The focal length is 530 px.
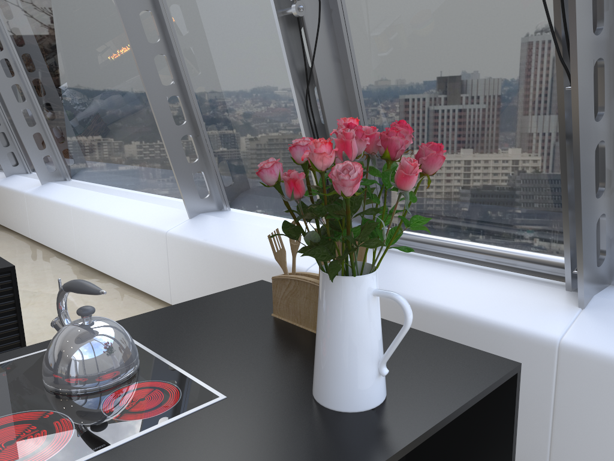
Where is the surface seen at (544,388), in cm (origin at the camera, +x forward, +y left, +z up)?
(201, -90, -60)

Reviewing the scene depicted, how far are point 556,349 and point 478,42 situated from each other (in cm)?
126

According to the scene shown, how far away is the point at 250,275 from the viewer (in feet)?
10.8

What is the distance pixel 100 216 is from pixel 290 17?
120 inches

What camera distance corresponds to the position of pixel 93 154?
5802 mm

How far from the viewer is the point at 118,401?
1.16 m

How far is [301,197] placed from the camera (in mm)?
1048

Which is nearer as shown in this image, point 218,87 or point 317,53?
point 317,53

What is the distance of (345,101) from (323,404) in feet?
6.56

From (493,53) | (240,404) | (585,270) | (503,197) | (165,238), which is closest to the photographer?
(240,404)

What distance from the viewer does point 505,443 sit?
1.34m

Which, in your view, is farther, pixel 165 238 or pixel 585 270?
pixel 165 238

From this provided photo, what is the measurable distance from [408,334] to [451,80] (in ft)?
4.48

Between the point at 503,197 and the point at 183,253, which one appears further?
the point at 183,253

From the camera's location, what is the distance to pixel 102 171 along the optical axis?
19.2 feet

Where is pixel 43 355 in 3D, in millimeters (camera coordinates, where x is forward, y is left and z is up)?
(1393, 690, -328)

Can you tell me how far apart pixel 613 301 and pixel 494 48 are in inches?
43.5

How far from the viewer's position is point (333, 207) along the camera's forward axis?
38.9 inches

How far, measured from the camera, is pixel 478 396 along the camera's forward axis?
116cm

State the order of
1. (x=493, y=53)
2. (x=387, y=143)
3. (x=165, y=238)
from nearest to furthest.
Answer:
(x=387, y=143) < (x=493, y=53) < (x=165, y=238)

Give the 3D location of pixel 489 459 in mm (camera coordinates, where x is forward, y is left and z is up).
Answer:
(1384, -475, -595)

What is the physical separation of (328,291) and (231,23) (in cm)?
264

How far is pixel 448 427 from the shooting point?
4.80ft
